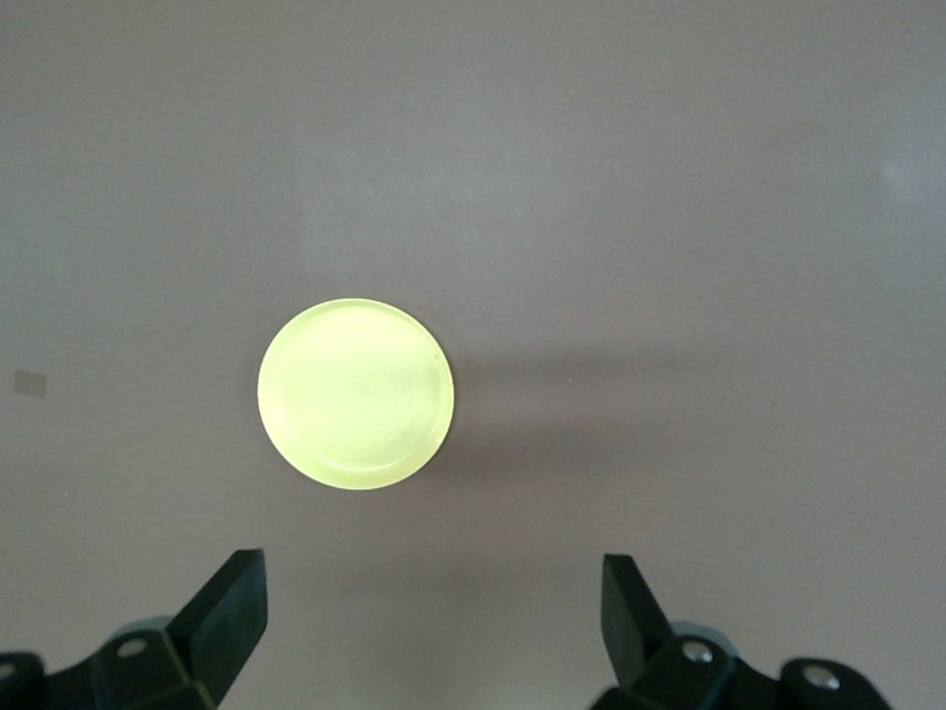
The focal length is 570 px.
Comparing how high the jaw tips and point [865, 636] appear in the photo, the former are higher.
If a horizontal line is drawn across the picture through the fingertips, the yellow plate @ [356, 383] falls above it.
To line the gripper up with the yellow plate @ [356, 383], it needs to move 10.1 cm to the left.
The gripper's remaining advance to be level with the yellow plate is 39.0 cm.
